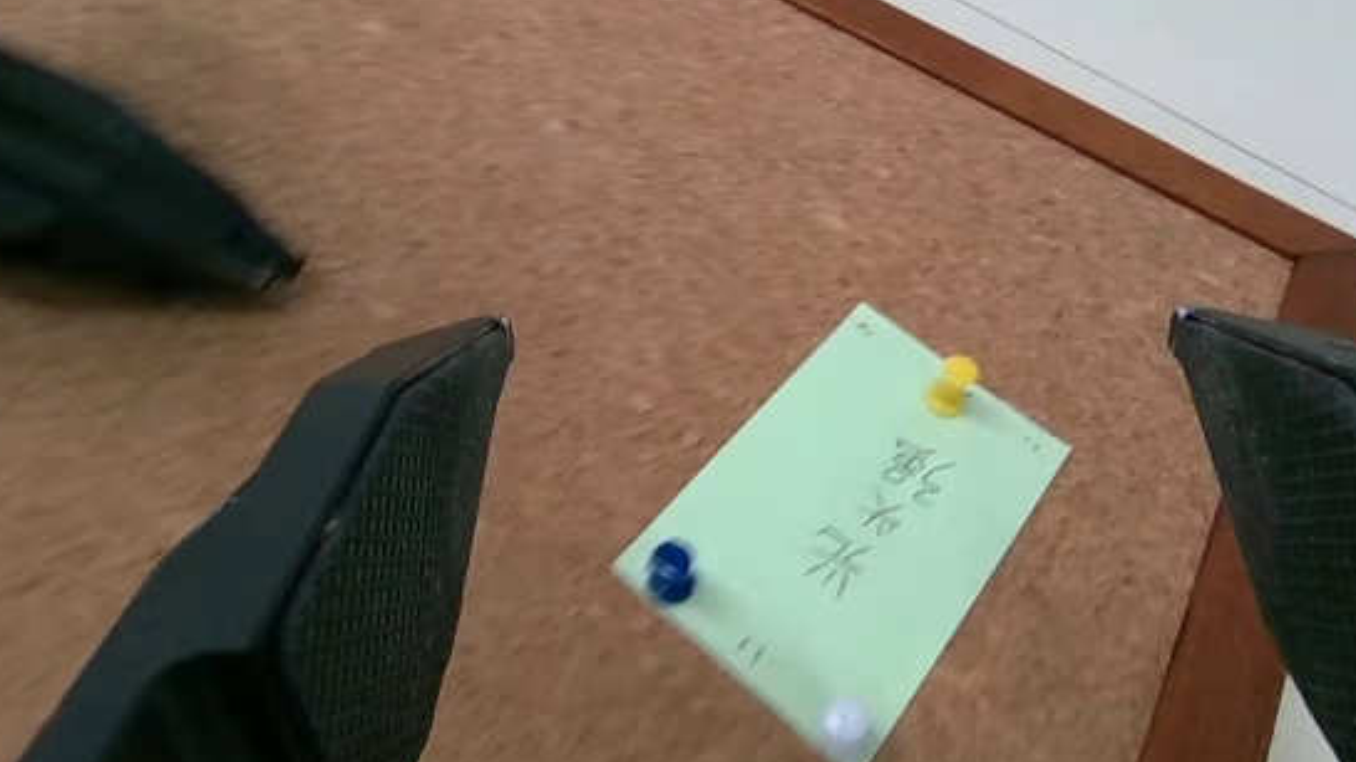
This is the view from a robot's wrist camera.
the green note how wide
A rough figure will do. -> 50 mm
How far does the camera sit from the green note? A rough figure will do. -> 172 mm
